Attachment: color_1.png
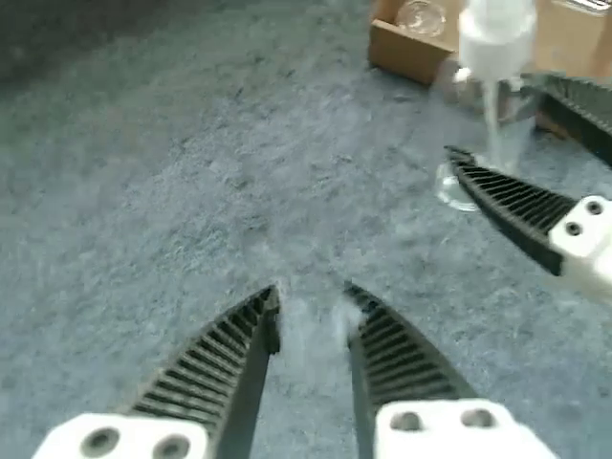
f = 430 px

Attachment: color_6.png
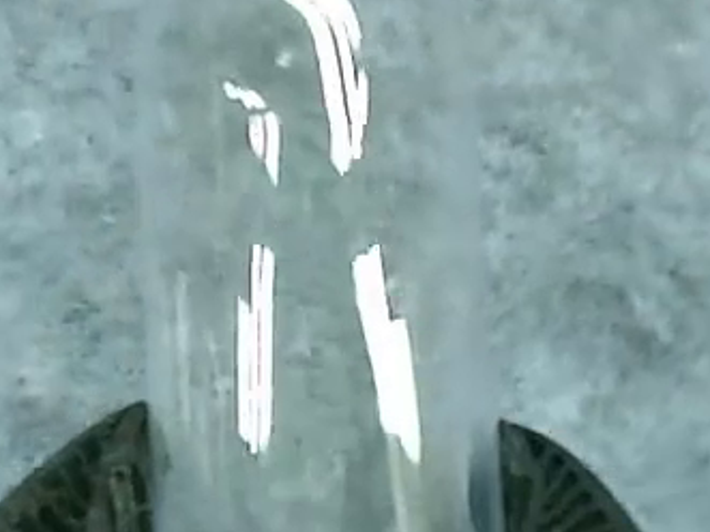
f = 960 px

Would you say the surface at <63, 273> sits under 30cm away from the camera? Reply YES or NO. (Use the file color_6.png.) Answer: YES
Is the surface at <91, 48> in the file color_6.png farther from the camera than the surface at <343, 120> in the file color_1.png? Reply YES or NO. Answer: NO
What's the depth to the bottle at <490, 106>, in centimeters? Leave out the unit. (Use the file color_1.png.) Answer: 18.0
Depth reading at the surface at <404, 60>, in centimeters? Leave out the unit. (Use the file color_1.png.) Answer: 30.4
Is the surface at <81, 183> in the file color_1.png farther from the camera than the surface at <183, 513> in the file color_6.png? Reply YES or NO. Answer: YES
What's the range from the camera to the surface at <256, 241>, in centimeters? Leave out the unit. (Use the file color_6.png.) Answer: 13.2
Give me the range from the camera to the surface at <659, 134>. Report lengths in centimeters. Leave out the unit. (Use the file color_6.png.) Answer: 13.9
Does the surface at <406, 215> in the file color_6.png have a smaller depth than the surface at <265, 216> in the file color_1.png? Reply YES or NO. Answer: YES
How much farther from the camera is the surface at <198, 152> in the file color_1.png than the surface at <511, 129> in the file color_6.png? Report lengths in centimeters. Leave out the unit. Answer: 17.2
